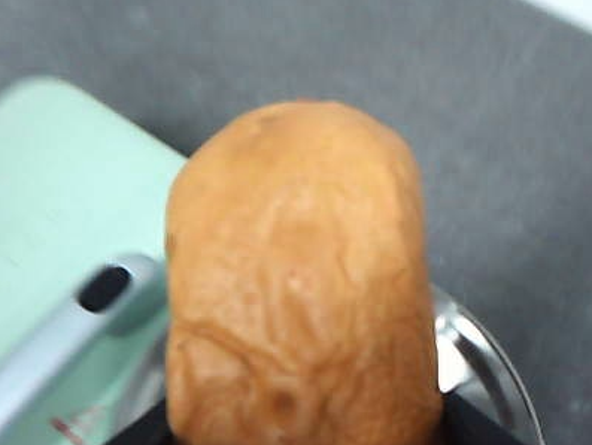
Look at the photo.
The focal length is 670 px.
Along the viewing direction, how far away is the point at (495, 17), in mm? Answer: The point at (495, 17) sits about 520 mm away.
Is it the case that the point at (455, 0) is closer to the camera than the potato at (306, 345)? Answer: No
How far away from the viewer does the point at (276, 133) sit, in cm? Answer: About 11.5 cm.
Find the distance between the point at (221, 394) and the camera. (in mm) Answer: Estimated at 101 mm.
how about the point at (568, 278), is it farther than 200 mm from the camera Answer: Yes
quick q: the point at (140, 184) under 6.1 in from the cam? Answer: No
